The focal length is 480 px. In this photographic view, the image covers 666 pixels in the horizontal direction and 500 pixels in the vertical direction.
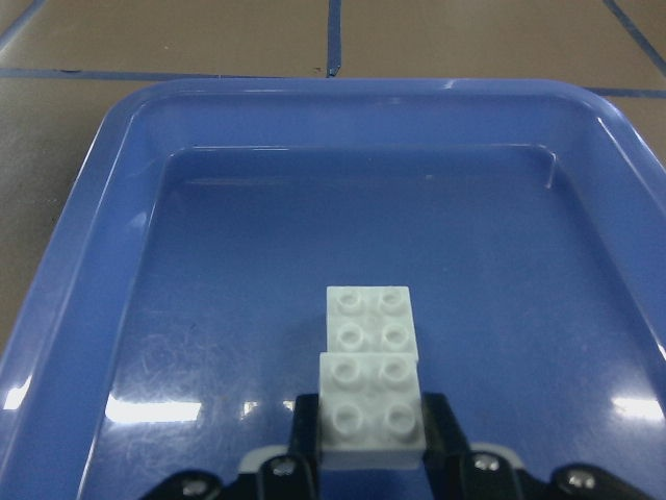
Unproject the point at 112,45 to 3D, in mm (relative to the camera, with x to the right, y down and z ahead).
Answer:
(-166, -147, 351)

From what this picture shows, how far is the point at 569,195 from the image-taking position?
253 millimetres

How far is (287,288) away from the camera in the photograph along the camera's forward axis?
0.691 ft

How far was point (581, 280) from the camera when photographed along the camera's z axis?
0.217 metres

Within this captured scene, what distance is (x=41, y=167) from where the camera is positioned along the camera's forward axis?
0.260 meters

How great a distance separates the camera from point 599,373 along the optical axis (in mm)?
187

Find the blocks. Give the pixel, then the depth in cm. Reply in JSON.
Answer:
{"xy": [369, 333], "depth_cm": 17.5}

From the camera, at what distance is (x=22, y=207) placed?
0.240 m

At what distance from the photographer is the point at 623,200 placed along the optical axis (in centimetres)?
22.4

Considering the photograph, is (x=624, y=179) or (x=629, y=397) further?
(x=624, y=179)

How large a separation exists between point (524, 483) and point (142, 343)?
14.7 cm

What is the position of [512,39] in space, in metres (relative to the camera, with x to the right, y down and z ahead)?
(0.134, -0.161, 0.372)

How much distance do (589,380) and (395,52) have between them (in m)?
0.263

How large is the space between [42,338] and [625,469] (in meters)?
0.203

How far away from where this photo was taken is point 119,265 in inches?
8.20

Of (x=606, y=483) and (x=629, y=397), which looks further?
(x=629, y=397)

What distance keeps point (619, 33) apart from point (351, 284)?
335mm

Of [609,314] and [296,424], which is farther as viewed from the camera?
[609,314]
